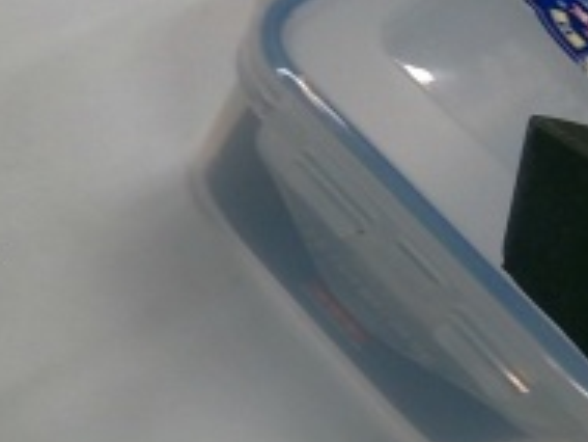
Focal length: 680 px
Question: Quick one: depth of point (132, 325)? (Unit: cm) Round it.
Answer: ~17 centimetres.

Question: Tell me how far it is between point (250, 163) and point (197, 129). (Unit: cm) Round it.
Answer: ~2 centimetres.

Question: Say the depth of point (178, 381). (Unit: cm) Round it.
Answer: ~17 centimetres.

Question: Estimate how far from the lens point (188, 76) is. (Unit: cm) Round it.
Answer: ~21 centimetres.

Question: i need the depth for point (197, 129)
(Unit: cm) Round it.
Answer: ~20 centimetres.

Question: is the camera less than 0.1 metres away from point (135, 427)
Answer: No.

